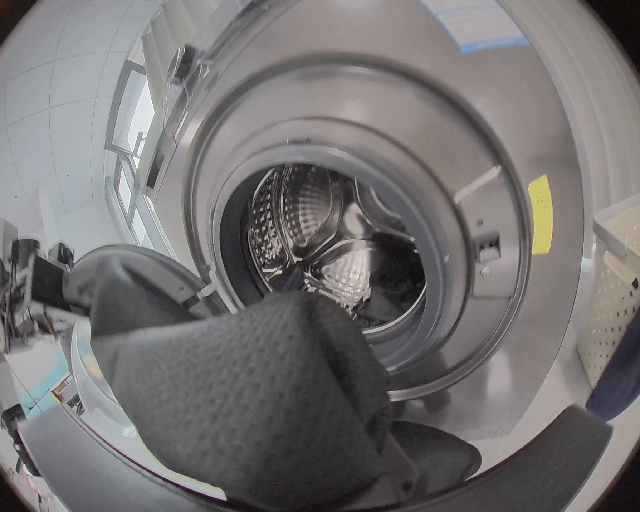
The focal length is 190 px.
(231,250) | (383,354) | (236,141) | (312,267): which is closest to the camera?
(236,141)

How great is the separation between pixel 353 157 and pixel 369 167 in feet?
0.05

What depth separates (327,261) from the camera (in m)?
0.55

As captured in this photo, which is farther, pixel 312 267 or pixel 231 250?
pixel 312 267

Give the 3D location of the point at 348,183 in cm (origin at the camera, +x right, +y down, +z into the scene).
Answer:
(6.7, -16.8, 41.4)

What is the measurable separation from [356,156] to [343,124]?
29mm

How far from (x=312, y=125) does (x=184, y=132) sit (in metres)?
0.18

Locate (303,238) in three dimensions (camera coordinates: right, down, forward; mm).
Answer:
(-48, -52, 557)

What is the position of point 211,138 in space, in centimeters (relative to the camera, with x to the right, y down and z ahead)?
(-13.1, -14.5, 18.3)

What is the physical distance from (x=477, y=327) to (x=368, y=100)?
8.67 inches

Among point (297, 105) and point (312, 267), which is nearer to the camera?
point (297, 105)

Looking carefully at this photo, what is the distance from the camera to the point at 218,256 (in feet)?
0.88

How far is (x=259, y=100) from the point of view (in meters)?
0.14

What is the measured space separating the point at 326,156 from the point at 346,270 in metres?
0.43

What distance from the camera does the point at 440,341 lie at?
16.8 centimetres

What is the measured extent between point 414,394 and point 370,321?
181mm

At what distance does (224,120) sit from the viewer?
0.17 metres

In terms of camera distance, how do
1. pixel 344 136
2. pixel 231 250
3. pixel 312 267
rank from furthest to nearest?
pixel 312 267
pixel 231 250
pixel 344 136

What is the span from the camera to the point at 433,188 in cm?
12.1

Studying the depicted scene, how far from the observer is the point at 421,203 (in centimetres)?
12.8

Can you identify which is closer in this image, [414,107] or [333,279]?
[414,107]

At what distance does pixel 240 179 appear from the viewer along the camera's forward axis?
0.18 m

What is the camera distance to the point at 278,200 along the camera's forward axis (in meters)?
0.53
